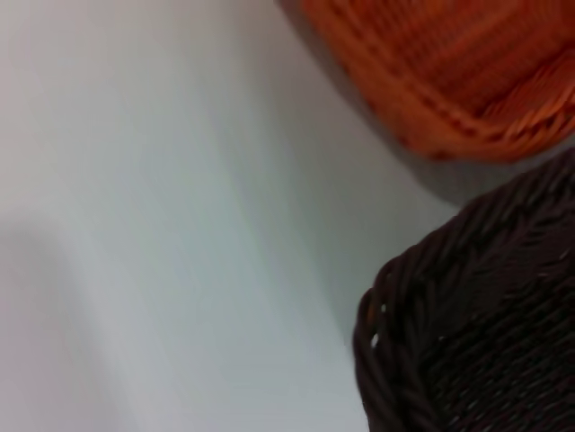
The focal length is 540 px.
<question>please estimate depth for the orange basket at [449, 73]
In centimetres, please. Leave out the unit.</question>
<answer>29.4</answer>
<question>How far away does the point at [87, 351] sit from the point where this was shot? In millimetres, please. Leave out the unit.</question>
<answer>257</answer>
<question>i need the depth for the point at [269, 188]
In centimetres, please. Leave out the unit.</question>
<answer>28.4</answer>
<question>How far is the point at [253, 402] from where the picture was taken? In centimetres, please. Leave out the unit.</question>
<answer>26.0</answer>
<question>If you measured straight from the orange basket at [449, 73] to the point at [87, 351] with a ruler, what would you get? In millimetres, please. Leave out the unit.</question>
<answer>231</answer>
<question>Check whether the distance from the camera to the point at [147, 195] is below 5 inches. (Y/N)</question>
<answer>N</answer>
